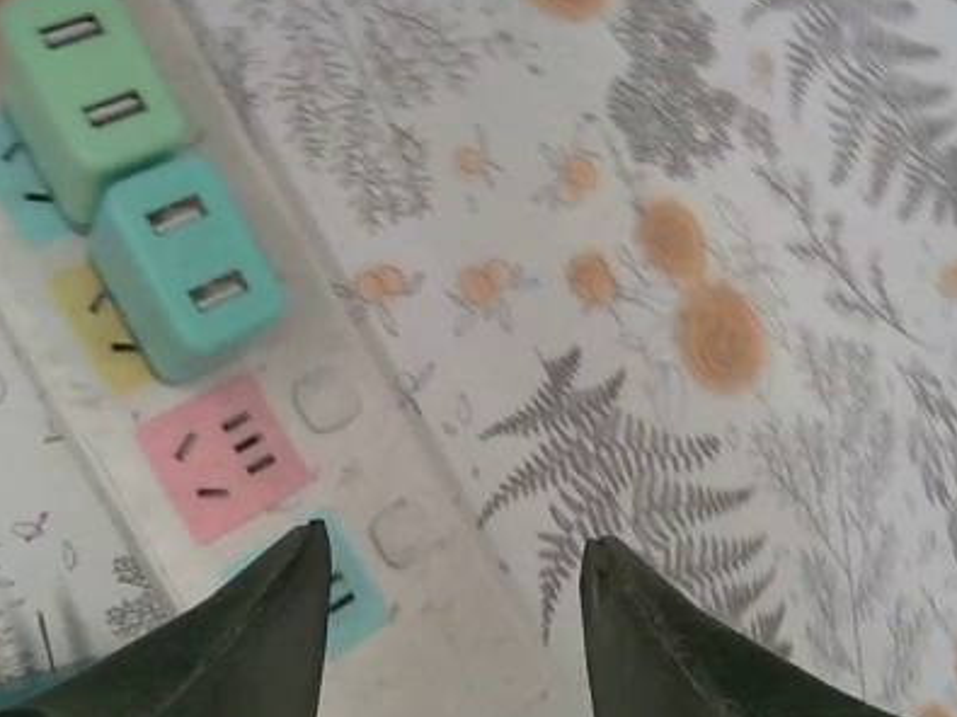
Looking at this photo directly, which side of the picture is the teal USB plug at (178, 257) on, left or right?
left

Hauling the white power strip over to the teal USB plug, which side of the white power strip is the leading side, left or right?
left

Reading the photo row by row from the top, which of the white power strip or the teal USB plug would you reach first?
the teal USB plug

